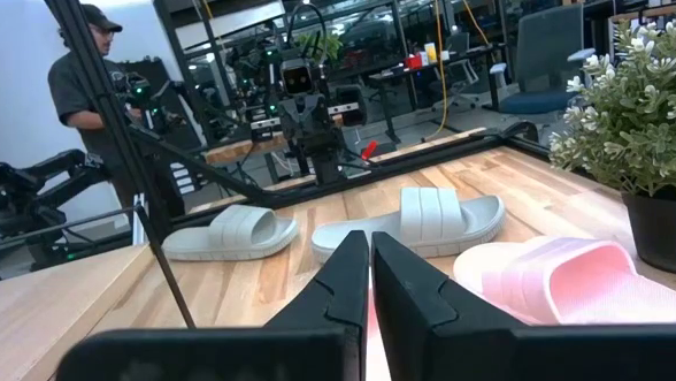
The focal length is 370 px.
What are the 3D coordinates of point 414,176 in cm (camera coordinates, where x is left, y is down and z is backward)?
(-15.1, -2.8, -73.6)

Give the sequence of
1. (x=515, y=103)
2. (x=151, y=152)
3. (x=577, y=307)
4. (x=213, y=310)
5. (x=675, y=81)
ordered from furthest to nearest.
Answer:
(x=515, y=103) > (x=151, y=152) > (x=213, y=310) > (x=577, y=307) > (x=675, y=81)

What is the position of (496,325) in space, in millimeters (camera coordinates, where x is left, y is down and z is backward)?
(-25, 21, -58)

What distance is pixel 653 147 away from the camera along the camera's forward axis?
258mm

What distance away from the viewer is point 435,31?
361.7cm

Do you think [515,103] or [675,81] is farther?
[515,103]

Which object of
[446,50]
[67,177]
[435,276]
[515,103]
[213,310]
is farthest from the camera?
[446,50]

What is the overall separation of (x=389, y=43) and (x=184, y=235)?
11.580 ft

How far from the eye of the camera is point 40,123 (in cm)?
299.8

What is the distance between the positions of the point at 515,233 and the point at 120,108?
70.0 cm

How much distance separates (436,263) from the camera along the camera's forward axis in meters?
0.442

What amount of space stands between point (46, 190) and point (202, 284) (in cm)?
52.3

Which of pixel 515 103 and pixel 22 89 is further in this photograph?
pixel 22 89

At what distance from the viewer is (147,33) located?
2.678 m

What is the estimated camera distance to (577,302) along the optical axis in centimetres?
29.3

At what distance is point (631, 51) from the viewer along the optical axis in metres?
0.282

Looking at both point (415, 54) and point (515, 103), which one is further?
point (415, 54)

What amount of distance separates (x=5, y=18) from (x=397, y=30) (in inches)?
127.02

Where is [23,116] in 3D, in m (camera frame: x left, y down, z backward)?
(2.525, -0.591, -2.990)

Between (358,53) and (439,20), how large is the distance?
0.853 meters

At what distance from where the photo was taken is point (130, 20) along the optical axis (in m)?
2.650

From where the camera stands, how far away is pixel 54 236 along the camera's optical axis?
791 mm

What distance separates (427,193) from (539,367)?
45.8 centimetres
